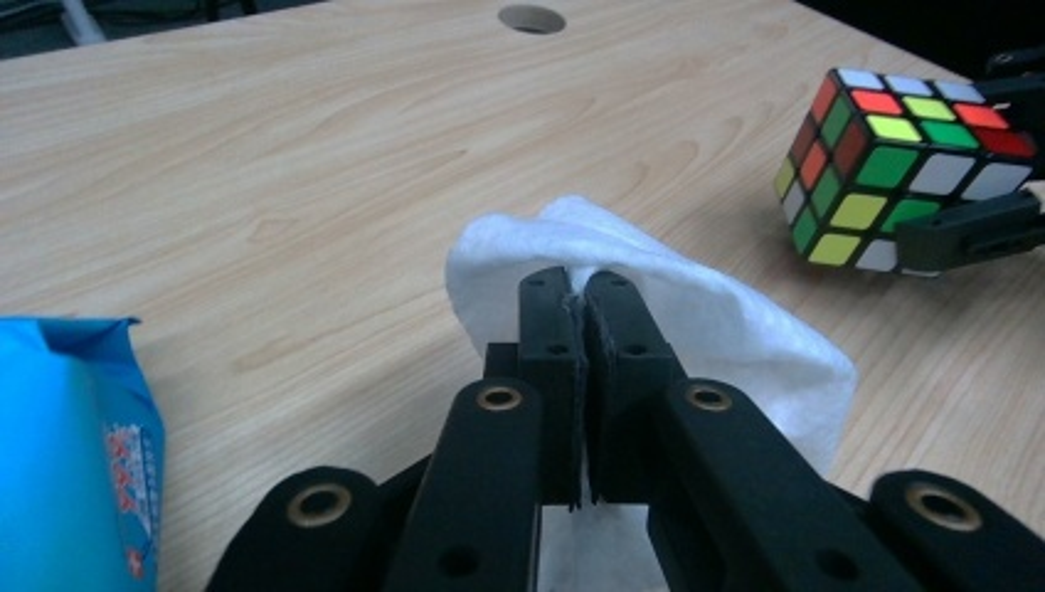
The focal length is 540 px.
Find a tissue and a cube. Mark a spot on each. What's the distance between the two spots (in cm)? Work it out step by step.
Tissue: at (728, 334), depth: about 10.7 cm
Cube: at (898, 168), depth: about 18.3 cm
Gap in the image plane: about 10.2 cm
Depth gap = 18.3 - 10.7 = 7.6 cm
Straight-line distance = sqrt(gap in the image plane^2 + depth gap^2) = sqrt(10.2^2 + 7.6^2) = 12.7 cm
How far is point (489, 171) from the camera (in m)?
0.27
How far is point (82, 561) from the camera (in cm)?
10.4
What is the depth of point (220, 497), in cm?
15.4
